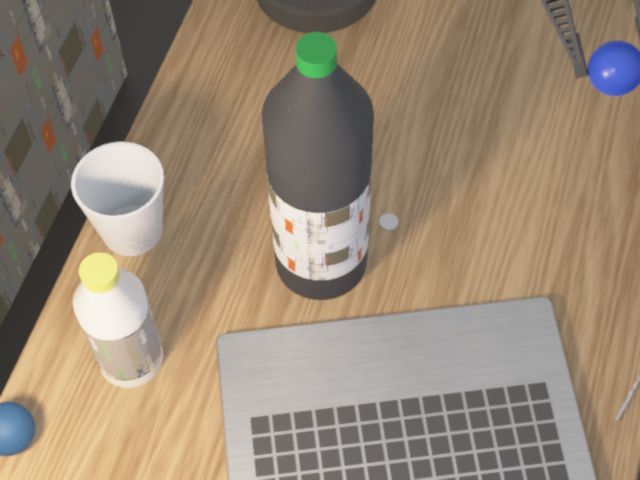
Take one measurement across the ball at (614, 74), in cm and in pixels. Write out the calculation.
Physical size ≈ 4.1 cm
Edge pixels: (614, 41), (614, 95)
Size in the image = 95 - 41 = 54 px
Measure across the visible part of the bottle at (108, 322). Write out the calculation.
Physical size ≈ 5.6 cm
Edge pixels: (84, 332), (148, 306)
Size in the image = √((148 - 84)² + (332 - 306)²) = 69 px
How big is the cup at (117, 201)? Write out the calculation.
Physical size ≈ 10.7 cm
Edge pixels: (117, 142), (117, 253)
Size in the image = 253 - 142 = 111 px
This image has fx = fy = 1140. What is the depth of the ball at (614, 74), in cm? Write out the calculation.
Distance from the camera = focal length · physical size / size in the image = 1140 · 4.1 / 54 = 86.6 cm
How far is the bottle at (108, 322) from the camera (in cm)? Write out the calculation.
Distance from the camera = focal length · physical size / size in the image = 1140 · 5.6 / 69 = 92.5 cm
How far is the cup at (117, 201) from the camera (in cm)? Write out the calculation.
Distance from the camera = focal length · physical size / size in the image = 1140 · 10.7 / 111 = 109.9 cm
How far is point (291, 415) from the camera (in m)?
1.003
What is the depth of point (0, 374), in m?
1.787
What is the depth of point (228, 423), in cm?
100.0
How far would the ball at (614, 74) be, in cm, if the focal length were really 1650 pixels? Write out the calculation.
Distance from the camera = focal length · physical size / size in the image = 1650 · 4.1 / 54 = 125.3 cm
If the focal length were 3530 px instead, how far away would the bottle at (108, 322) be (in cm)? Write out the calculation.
Distance from the camera = focal length · physical size / size in the image = 3530 · 5.6 / 69 = 286.5 cm
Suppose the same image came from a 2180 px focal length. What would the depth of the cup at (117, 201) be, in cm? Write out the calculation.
Distance from the camera = focal length · physical size / size in the image = 2180 · 10.7 / 111 = 210.1 cm
